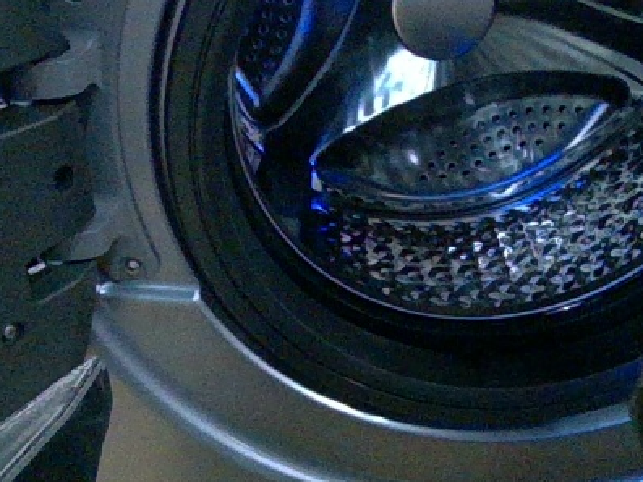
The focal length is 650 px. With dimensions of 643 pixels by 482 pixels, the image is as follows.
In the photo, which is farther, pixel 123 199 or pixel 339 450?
pixel 339 450

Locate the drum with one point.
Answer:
(515,177)

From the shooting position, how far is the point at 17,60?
261 millimetres

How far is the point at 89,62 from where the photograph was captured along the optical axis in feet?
0.98

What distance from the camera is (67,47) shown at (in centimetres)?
29.0

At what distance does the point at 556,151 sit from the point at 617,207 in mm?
159

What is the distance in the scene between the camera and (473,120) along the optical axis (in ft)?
2.49

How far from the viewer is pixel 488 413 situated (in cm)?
43.9

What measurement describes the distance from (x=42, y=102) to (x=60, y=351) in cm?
13.1

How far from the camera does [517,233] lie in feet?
2.05

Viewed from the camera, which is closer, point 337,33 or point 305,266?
point 305,266

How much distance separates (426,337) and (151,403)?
0.673 feet

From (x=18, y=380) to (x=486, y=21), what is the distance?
635 millimetres

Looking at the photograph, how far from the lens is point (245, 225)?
15.42 inches

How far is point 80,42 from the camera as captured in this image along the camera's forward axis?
29.5 cm

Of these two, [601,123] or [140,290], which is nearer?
[140,290]

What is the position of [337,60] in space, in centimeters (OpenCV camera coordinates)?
(1.9, -20.9, 75.8)

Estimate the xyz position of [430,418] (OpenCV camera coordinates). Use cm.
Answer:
(7.3, 12.0, 43.3)
